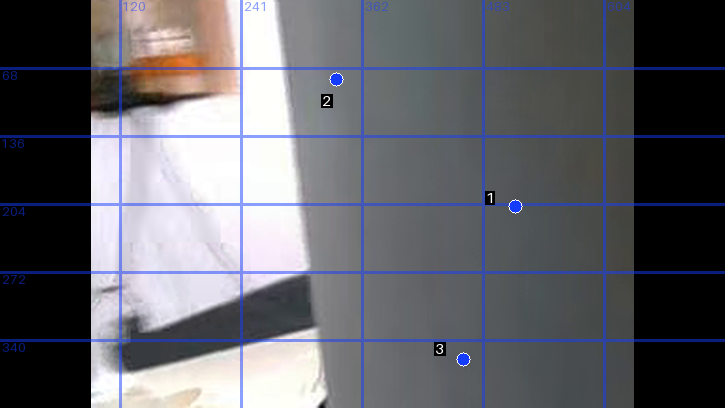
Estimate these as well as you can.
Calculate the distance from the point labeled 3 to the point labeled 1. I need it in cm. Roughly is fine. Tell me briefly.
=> The real-world distance between the point labeled 3 and the point labeled 1 is approximately 1 cm.
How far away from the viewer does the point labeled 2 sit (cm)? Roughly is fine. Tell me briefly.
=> The z-distance from the camera to the point labeled 2 is 5 cm.
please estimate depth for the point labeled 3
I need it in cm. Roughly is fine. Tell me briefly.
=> From where the picture was taken, the point labeled 3 is about 5 cm away.
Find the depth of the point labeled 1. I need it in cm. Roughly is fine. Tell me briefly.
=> The point labeled 1 lies at roughly 4 cm from the camera.
